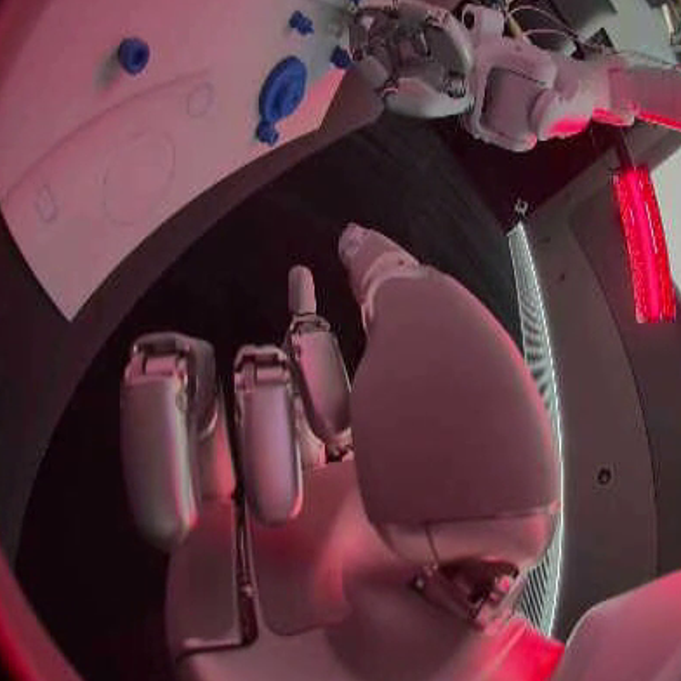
> How far off is point (238, 136) from whoever took this picture?
196 mm
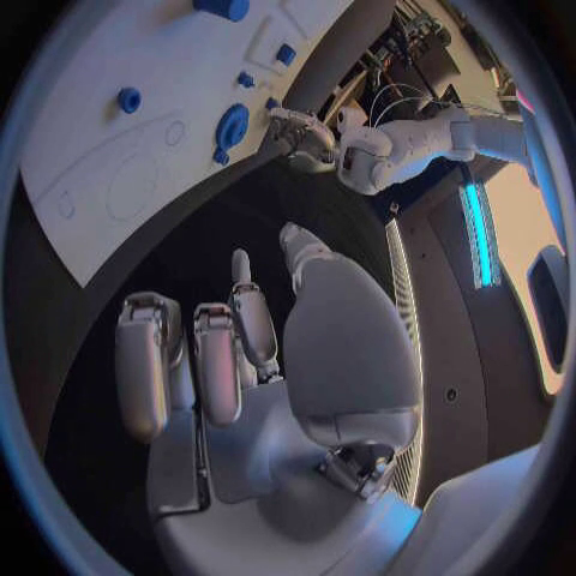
> How far off is point (180, 150) from whoever took this picture?
145 mm
